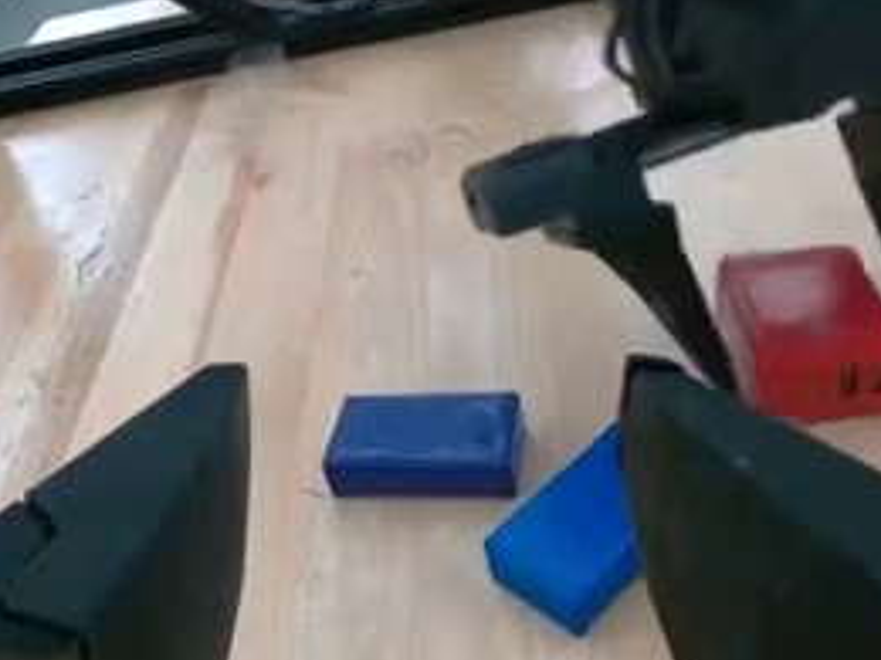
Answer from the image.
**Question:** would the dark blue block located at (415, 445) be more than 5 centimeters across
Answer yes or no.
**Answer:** no

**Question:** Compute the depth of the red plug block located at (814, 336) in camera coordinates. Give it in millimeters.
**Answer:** Around 334 millimeters.

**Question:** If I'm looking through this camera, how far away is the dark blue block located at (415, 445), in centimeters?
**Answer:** Estimated at 35.4 centimeters.

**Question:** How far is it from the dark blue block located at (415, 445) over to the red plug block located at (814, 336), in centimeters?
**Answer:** My estimate is 12.8 centimeters.

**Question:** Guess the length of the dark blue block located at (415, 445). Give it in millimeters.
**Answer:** I'd put the dark blue block located at (415, 445) at 62 millimeters.

